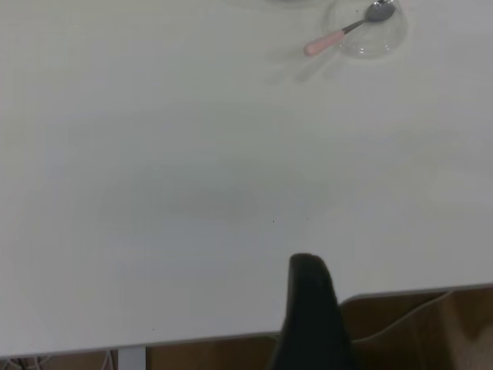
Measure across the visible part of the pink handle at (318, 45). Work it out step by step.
Physical span ≈ 4.9 cm
Opposite edges: (304, 53), (343, 33)
Apparent span = sqrt((343 - 304)^2 + (53 - 33)^2) = 44 px
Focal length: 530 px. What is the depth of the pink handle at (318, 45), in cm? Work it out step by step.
Distance = focal length * physical span / apparent span = 530 * 4.9 / 44 = 59.0 cm
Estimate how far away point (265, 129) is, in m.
0.53
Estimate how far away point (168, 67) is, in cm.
56.5
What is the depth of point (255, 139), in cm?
52.6
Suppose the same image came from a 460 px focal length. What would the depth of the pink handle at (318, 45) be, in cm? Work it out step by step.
Distance = focal length * physical span / apparent span = 460 * 4.9 / 44 = 51.2 cm
